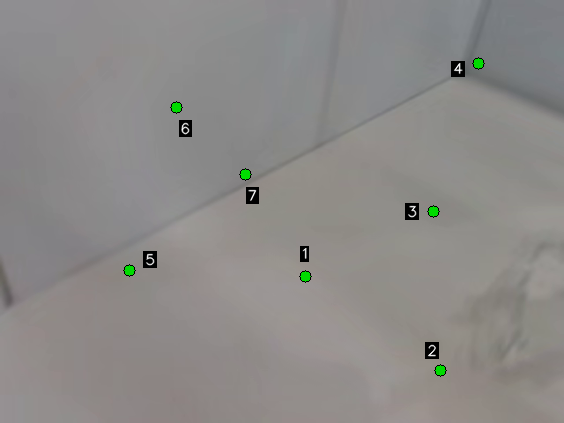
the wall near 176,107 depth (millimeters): 458
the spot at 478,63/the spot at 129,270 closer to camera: spot at 129,270
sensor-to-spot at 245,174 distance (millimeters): 589
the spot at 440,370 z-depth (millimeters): 438
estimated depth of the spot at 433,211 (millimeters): 604
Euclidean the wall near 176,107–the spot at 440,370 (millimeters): 309
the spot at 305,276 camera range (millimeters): 502
